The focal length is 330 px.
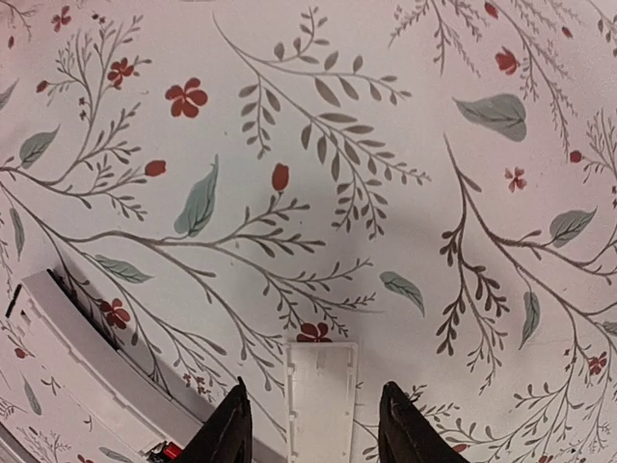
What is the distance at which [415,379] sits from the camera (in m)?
0.12

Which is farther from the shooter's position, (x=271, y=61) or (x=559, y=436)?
(x=559, y=436)

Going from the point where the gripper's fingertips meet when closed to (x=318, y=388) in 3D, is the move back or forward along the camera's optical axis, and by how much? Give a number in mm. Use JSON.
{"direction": "forward", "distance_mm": 33}

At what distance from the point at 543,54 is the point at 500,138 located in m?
0.05

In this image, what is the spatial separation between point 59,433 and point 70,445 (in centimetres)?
1.0

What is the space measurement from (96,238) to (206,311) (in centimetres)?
5.8

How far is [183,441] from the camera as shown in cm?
11.2

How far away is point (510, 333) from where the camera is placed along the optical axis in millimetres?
122

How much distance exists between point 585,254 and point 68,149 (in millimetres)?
240

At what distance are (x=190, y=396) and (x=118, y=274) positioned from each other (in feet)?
0.21

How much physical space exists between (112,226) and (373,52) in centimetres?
12.4

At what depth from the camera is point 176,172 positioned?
0.381ft

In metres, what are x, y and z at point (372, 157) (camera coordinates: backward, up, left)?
(-0.114, 0.025, -0.022)

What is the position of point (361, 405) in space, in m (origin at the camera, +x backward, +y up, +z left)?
(-0.128, -0.076, -0.022)

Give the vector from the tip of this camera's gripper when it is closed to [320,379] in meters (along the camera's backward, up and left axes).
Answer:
(-0.033, -0.010, -0.003)

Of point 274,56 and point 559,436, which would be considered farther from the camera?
point 559,436

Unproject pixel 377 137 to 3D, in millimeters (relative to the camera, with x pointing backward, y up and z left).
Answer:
(-113, 33, -24)

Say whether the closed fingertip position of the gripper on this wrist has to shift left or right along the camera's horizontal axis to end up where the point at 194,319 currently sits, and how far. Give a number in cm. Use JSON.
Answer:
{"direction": "left", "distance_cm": 4.8}

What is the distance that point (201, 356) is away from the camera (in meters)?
0.13

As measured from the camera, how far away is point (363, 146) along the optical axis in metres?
0.11

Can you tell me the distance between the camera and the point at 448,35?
10.6 centimetres

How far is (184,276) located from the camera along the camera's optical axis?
0.398 ft

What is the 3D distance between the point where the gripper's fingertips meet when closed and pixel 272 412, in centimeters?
4.9

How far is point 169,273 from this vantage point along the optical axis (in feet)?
0.40
